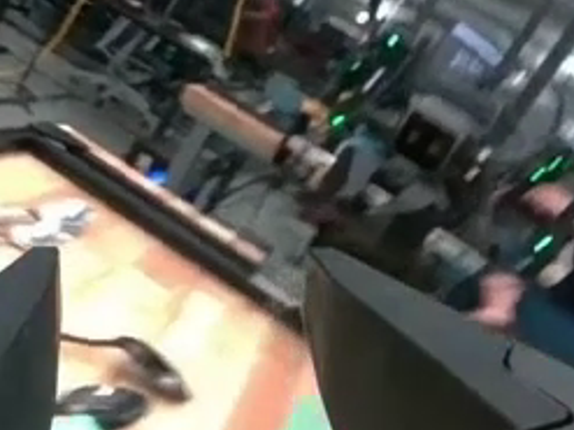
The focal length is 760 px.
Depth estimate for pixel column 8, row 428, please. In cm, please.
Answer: about 7 cm
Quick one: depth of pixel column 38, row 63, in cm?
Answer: about 490 cm
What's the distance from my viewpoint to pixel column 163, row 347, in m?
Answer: about 0.57 m
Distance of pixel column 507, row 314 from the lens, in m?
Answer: about 2.58 m
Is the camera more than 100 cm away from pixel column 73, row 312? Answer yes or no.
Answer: no
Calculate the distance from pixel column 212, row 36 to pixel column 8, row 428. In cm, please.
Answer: about 498 cm
